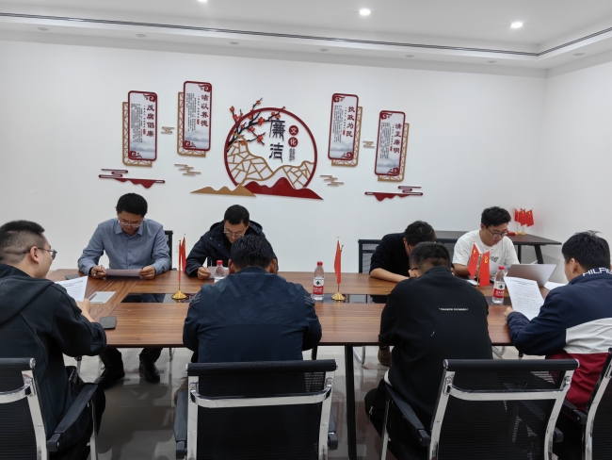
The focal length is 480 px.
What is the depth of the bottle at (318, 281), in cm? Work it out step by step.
Edges: (319, 261), (317, 301)
Real size ≈ 23.4 cm
Apparent size = √((319 - 317)² + (301 - 261)²) = 40 px
Depth = focal length · real size / apparent size = 480 · 23.4 / 40 = 280.8 cm
